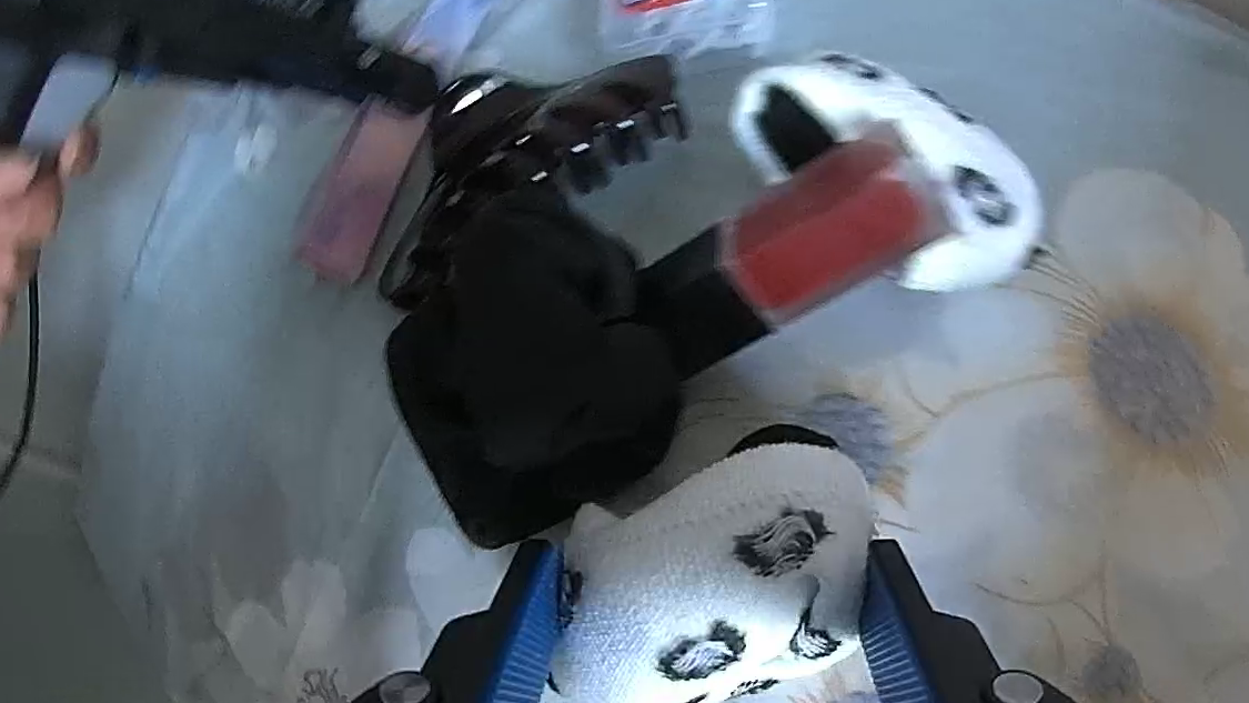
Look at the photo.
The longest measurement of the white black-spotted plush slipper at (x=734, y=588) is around 5.4 centimetres.
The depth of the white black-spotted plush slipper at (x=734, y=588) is 10.3 centimetres.
